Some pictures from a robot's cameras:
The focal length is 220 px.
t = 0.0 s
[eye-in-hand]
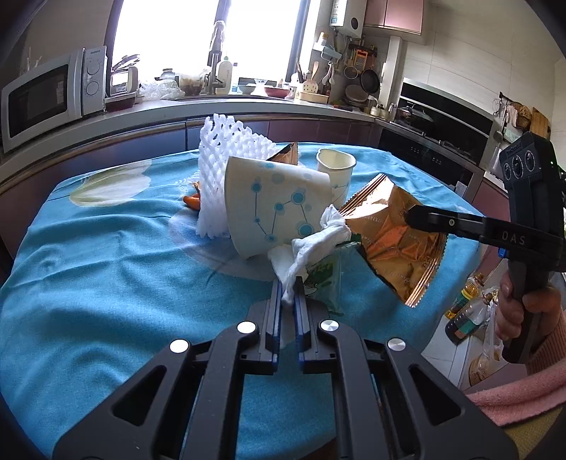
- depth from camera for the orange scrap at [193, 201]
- 23.9cm
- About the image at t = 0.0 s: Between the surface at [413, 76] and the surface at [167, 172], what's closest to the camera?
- the surface at [167, 172]
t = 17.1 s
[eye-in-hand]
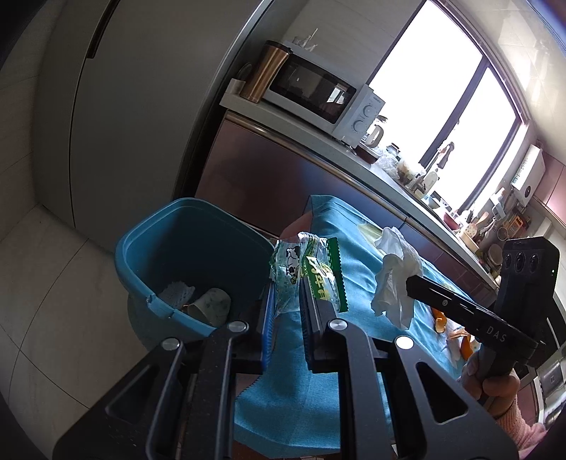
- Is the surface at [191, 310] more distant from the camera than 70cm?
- nope
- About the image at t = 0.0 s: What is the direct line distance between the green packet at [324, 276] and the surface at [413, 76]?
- 217.6cm
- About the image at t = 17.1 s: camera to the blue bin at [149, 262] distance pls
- 29.4cm
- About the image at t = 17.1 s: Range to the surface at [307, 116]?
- 71.5cm
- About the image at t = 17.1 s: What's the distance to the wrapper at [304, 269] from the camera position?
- 12.5cm
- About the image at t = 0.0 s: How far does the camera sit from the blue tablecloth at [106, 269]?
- 14.9cm
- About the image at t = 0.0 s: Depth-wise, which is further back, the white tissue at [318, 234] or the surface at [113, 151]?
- the surface at [113, 151]
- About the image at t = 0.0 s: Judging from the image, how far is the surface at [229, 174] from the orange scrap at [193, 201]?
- 11.9cm
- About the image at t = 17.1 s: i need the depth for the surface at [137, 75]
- 37.3cm
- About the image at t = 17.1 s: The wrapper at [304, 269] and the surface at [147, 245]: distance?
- 25.5cm
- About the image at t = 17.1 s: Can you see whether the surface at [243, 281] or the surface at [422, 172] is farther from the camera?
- the surface at [422, 172]
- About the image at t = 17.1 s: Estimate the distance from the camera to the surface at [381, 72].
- 96.5cm
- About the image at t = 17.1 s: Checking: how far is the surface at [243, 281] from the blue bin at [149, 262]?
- 16.8cm
